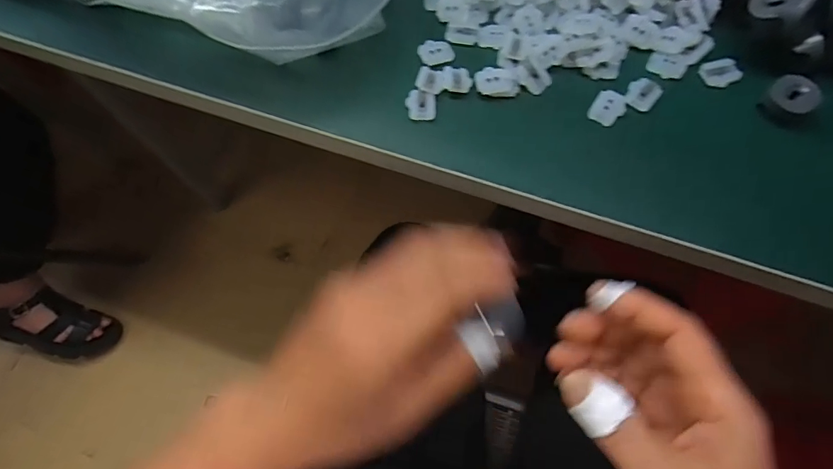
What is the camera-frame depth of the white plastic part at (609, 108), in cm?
28.0
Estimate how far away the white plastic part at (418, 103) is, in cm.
28.5
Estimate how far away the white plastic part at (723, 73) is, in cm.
28.6
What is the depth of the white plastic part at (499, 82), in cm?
28.6
